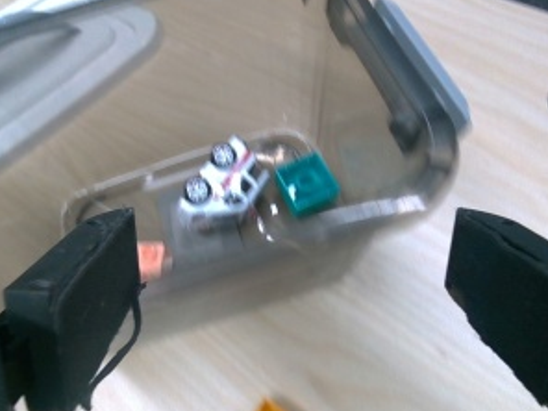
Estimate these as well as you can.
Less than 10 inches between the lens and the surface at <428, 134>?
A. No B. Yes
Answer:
B.
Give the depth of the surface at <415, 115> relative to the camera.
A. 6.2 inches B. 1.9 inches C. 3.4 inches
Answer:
A.
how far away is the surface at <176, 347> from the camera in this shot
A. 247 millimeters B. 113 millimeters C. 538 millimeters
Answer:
A.
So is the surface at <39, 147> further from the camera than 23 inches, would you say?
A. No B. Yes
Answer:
A.
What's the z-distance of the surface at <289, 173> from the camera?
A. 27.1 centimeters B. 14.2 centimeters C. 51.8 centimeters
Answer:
A.
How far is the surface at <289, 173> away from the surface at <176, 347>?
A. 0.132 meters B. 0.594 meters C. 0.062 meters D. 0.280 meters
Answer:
A.
